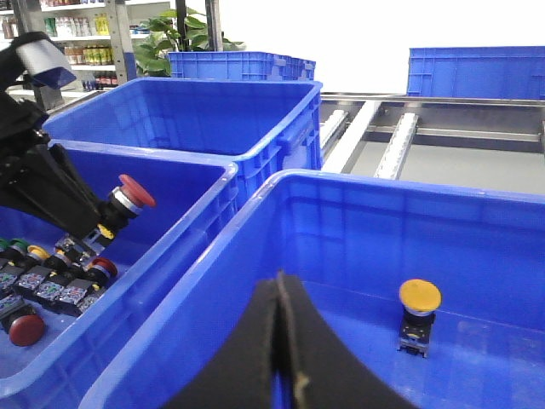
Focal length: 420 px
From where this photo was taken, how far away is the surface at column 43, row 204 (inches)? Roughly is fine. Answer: 12 in or so.
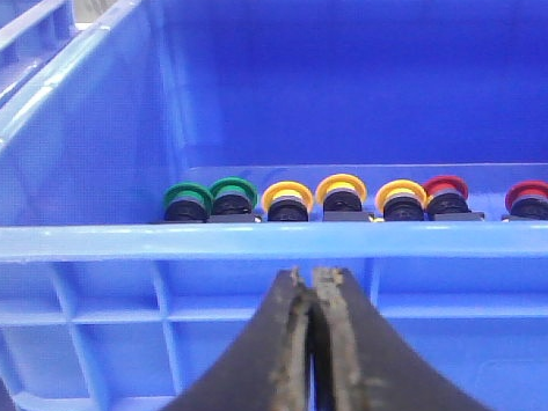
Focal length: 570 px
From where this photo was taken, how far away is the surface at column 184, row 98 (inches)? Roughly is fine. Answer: 18 in or so.
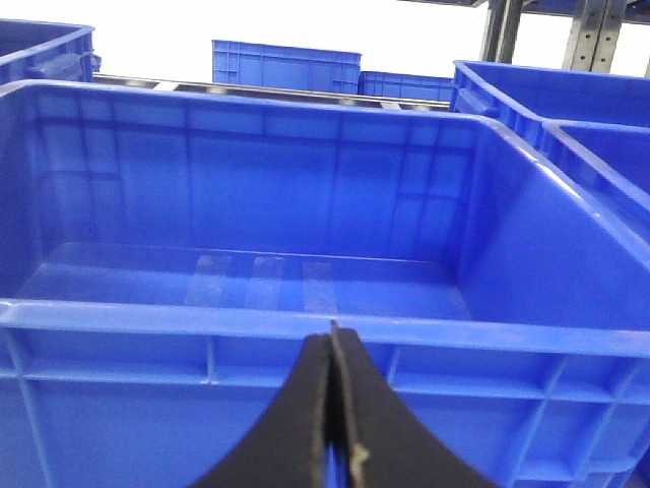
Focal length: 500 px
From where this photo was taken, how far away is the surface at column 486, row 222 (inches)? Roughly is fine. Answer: 17 in or so.
